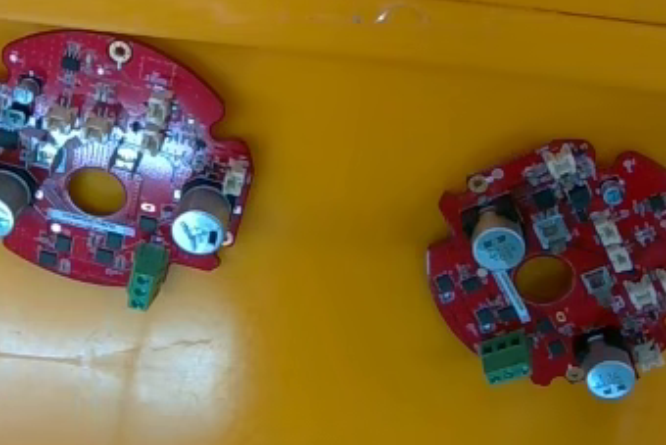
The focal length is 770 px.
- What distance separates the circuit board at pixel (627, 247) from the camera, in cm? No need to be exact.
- around 25 centimeters
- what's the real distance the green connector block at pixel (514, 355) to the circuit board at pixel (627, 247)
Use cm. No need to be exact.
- around 5 centimeters
